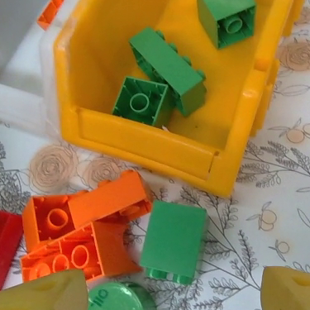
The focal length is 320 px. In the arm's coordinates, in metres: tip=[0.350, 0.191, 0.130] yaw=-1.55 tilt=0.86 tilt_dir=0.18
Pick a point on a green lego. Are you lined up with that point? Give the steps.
Green lego: at (174, 241)
Going straight down, the gripper lands at: (207, 291)
Gap right in the image: about -0.013 m
Gap up in the image: about 0.025 m
Image right, in the arm's axes = (cos(yaw), sin(yaw)) = (cos(-1.55), sin(-1.55)) = (0.021, -1.000)
Image up, in the arm's axes = (-sin(yaw), cos(yaw)) = (1.000, 0.021)
Move = gap right * image right + gap up * image up = -0.013 * (0.021, -1.000) + 0.025 * (1.000, 0.021) = (0.025, 0.014) m
Target = tip + move = (0.350, 0.191) + (0.025, 0.014) = (0.375, 0.205) m
Length of the move = sqrt(0.025^2 + 0.014^2) = 0.029 m
Lined up (within 0.02 m)? 0.029 >= 0.02, so no
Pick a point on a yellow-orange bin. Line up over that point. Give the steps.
Yellow-orange bin: at (151, 140)
Going straight down, the gripper lands at: (207, 291)
Gap right in the image: about -0.024 m
Gap up in the image: about 0.084 m
Image right, in the arm's axes = (cos(yaw), sin(yaw)) = (cos(-1.55), sin(-1.55)) = (0.021, -1.000)
Image up, in the arm's axes = (-sin(yaw), cos(yaw)) = (1.000, 0.021)
Move = gap right * image right + gap up * image up = -0.024 * (0.021, -1.000) + 0.084 * (1.000, 0.021) = (0.083, 0.026) m
Target = tip + move = (0.350, 0.191) + (0.083, 0.026) = (0.433, 0.217) m
Length of the move = sqrt(0.083^2 + 0.026^2) = 0.087 m
Lined up already (within 0.02 m)? 0.087 >= 0.02, so no
